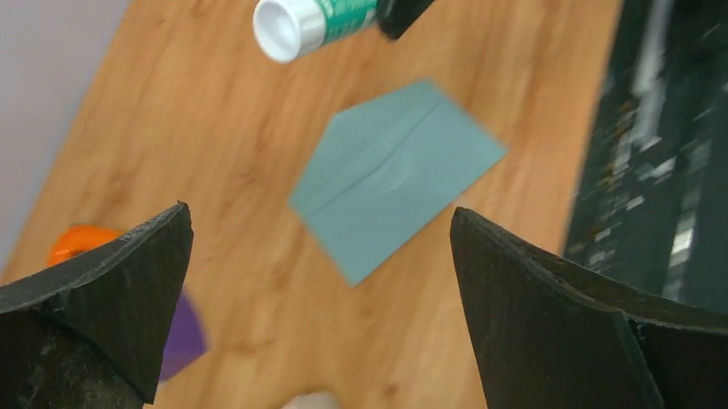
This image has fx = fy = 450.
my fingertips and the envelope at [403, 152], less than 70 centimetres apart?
yep
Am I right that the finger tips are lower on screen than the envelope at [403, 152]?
yep
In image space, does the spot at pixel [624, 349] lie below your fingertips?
yep
